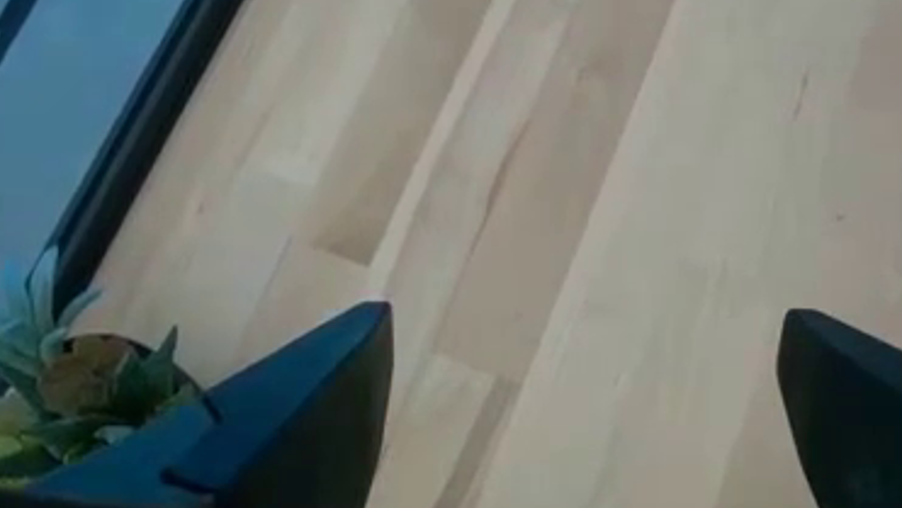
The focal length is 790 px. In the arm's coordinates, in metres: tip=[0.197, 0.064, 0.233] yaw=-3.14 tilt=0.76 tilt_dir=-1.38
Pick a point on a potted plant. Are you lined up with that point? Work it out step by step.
Potted plant: at (64, 392)
Where the gripper would land if lowered vertically: (645, 472)
Error right in the image ≈ -0.206 m
Error up in the image ≈ 0.022 m
Image right, in the arm's axes = (cos(yaw), sin(yaw)) = (cos(-3.14), sin(-3.14)) = (-1.000, -0.002)
Image up, in the arm's axes = (-sin(yaw), cos(yaw)) = (0.002, -1.000)
Move = error right × image right + error up × image up = -0.206 × (-1.000, -0.002) + 0.022 × (0.002, -1.000) = (0.206, -0.022) m
Target = tip + move = (0.197, 0.064) + (0.206, -0.022) = (0.403, 0.042) m
Distance to move = √(0.206² + (-0.022)²) = 0.207 m
Lined up (within 0.02 m)? 0.207 ≥ 0.02, so no
